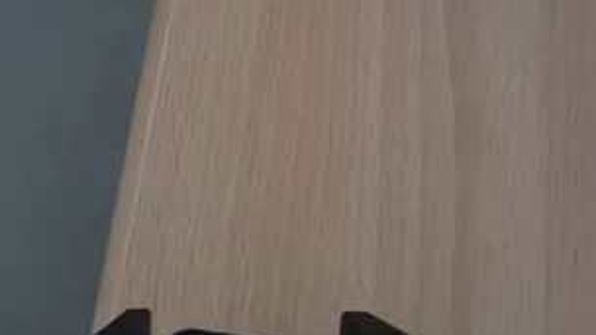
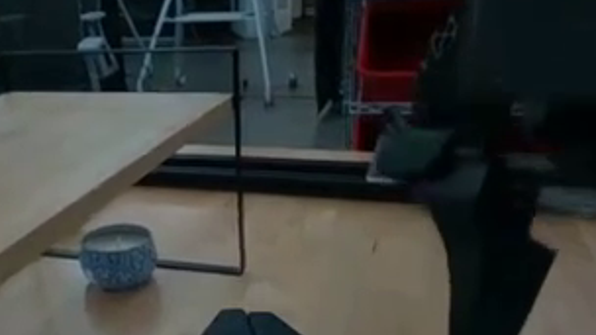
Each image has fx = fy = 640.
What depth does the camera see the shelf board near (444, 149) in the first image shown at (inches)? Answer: 7.5 in
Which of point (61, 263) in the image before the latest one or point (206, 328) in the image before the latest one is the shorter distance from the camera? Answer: point (206, 328) in the image before the latest one
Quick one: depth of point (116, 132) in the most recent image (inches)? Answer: 14.9 in
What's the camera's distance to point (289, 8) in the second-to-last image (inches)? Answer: 8.0 in
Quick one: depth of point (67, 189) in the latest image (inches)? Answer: 11.0 in
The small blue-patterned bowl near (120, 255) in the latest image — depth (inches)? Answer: 19.0 in
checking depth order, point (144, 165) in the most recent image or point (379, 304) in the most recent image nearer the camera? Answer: point (144, 165) in the most recent image
